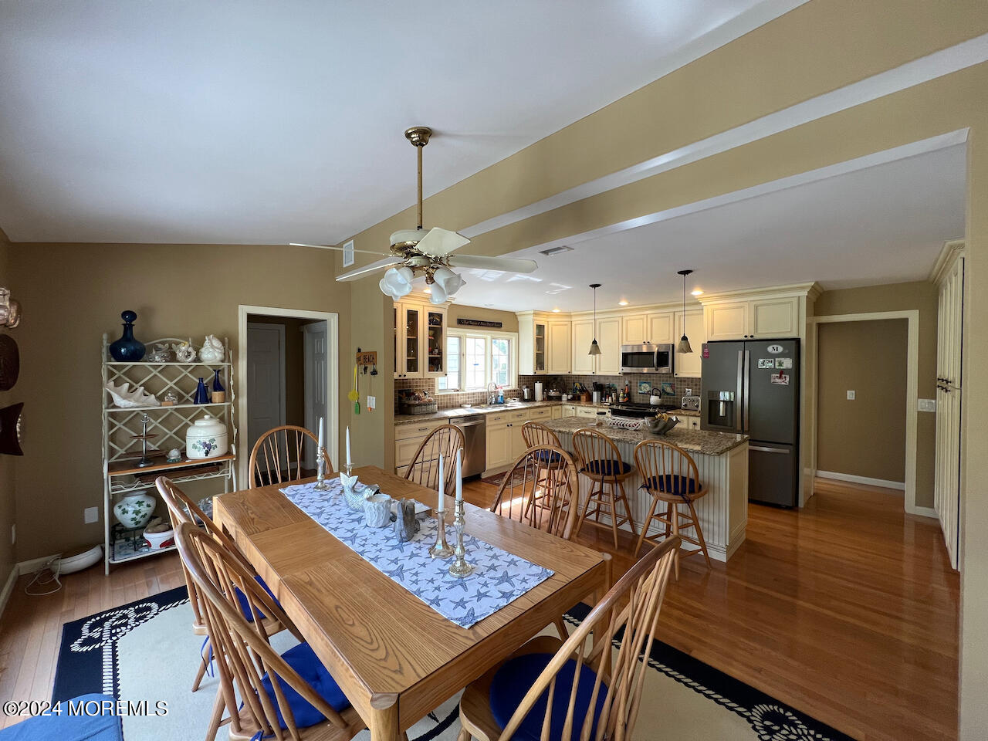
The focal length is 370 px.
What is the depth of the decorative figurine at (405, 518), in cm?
171.0
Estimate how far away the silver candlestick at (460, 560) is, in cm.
142.2
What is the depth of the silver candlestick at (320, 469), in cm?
236.2
